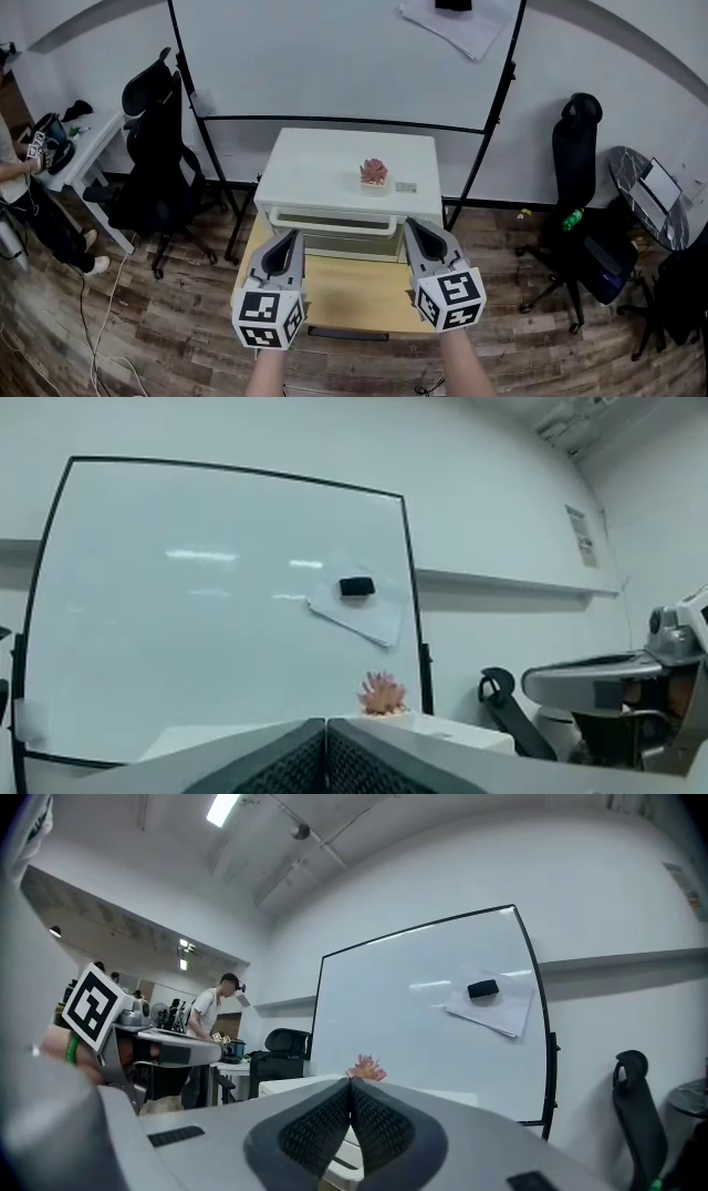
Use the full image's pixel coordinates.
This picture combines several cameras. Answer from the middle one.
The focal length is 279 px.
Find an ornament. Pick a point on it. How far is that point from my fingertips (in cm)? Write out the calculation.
Where the fingertips would meet: pixel (337, 712), depth: about 11.0 cm
Ornament: pixel (383, 692), depth: about 26.8 cm
Forward = object depth - fingertip depth = 26.8 - 11.0 = 15.8 cm
Right of the fingertips: about 5.8 cm
Down from the fingertips: about 5.7 cm
Distance = sqrt(forward^2 + right^2 + down^2) = sqrt(15.8^2 + 5.8^2 + 5.7^2) = 17.8 cm
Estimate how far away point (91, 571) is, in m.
0.633
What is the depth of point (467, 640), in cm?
127.8
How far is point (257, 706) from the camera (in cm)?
68.1
